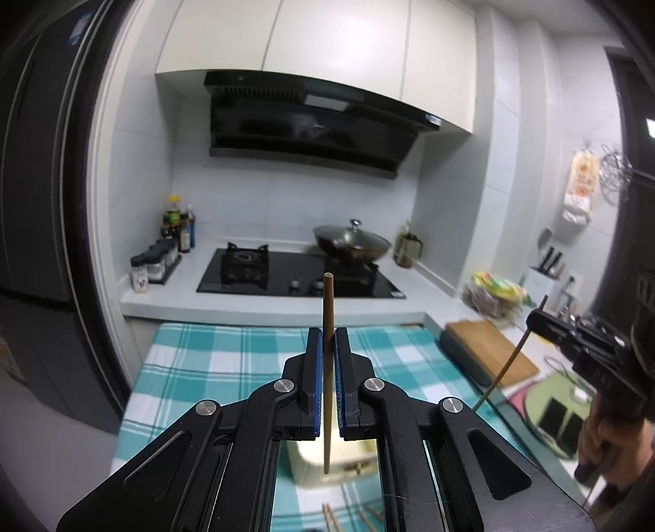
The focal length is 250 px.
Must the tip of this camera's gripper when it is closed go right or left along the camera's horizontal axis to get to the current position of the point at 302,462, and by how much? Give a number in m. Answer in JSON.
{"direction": "left", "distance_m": 0.031}

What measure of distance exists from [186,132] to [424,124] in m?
1.035

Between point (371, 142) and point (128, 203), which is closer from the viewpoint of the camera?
point (128, 203)

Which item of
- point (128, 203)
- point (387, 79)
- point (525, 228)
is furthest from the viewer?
point (525, 228)

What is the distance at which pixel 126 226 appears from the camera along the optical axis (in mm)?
604

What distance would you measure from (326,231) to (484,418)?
85.9cm

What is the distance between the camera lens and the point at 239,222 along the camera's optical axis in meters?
1.154

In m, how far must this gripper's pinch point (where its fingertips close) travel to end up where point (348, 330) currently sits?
0.662

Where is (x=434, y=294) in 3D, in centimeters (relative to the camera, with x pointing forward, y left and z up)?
(100.6, -46.5, -10.1)

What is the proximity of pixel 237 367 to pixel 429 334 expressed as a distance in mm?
630

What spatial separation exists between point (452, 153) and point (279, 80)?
0.819 m

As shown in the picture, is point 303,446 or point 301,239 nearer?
point 303,446

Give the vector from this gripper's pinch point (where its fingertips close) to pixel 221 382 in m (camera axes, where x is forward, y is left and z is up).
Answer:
(0.369, 0.233, -0.217)

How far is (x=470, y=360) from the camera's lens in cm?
60.3

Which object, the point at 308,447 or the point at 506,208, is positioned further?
the point at 506,208

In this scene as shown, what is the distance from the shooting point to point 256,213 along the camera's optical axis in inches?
45.49

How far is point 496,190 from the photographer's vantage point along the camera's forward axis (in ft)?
2.751

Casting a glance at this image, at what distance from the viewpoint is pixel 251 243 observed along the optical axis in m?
1.172

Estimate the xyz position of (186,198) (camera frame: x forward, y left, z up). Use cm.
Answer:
(103.8, 65.8, 34.6)

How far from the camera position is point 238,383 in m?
0.509

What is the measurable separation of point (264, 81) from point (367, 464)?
99.4 cm

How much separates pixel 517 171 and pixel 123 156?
1461 mm

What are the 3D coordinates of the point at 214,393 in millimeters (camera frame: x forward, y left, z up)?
(463, 239, -265)

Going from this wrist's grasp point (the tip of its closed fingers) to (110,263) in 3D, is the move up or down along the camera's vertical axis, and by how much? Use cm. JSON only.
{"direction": "up", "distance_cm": 5.7}

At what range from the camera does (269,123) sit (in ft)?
2.804

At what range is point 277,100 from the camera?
30.31 inches

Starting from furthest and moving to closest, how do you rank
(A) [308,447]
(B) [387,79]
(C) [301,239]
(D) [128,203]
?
(C) [301,239] → (B) [387,79] → (D) [128,203] → (A) [308,447]
